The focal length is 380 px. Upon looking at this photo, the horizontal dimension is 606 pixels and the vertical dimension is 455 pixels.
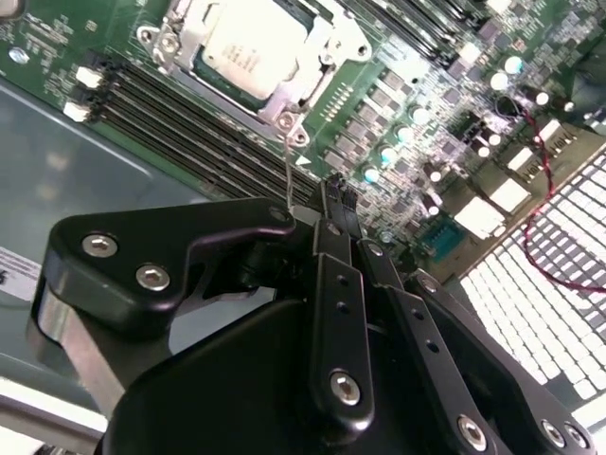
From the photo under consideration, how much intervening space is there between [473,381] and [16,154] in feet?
0.664

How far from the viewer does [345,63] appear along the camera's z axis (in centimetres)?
19.3

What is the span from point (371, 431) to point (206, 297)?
0.055m

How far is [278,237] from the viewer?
0.108 m

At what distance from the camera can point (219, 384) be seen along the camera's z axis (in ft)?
0.210

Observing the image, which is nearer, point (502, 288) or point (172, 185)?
point (502, 288)

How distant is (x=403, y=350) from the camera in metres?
0.084

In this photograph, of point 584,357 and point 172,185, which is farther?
point 172,185

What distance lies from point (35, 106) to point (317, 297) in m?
0.205

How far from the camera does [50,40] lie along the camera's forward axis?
0.191 metres

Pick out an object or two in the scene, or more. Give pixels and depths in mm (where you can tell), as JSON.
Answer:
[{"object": "cpu cover", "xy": [312, 67], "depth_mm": 189}, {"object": "thin wire locking lever", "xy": [287, 160]}]

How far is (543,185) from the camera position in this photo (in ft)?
0.643

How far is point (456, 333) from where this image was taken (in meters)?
0.104

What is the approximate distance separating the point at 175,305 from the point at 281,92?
0.491 ft

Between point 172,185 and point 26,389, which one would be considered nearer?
point 26,389

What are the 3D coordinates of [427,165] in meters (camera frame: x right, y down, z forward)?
(0.073, -0.034, 0.216)

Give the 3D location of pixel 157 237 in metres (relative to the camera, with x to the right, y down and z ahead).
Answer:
(-0.032, 0.003, 0.083)

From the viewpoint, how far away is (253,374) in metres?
0.068
